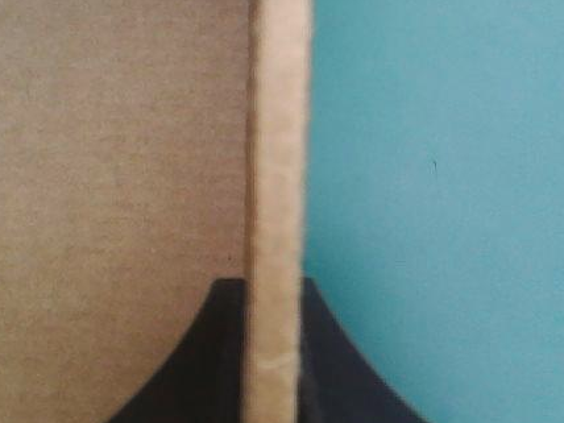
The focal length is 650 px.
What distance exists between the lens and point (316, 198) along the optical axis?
0.416 m

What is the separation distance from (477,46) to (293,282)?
0.392 m

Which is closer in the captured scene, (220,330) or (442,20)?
(220,330)

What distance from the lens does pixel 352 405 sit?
81mm

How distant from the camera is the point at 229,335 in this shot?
0.097 meters

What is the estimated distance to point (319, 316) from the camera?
104mm

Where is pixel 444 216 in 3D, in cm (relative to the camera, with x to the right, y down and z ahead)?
(9.8, 0.3, 40.0)

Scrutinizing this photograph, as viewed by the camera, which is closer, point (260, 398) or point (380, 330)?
point (260, 398)

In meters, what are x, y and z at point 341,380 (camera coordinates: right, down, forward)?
(0.008, 0.022, 0.087)

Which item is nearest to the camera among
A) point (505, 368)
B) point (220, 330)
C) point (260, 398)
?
point (260, 398)

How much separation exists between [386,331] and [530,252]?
0.311 ft

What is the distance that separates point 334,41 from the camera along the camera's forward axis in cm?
44.0

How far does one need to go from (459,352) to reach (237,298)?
0.299 meters

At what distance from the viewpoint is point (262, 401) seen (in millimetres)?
73

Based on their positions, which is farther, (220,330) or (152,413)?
(220,330)

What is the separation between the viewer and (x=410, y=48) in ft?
1.410

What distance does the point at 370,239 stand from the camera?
404 millimetres

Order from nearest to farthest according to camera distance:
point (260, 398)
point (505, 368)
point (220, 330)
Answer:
point (260, 398) < point (220, 330) < point (505, 368)

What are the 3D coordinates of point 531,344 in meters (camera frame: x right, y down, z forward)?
(0.138, 0.073, 0.377)

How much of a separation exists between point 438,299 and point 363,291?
0.141 ft

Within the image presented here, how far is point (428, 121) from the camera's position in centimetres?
41.6

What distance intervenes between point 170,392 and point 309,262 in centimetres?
32.6

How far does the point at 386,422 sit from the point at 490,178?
1.135ft
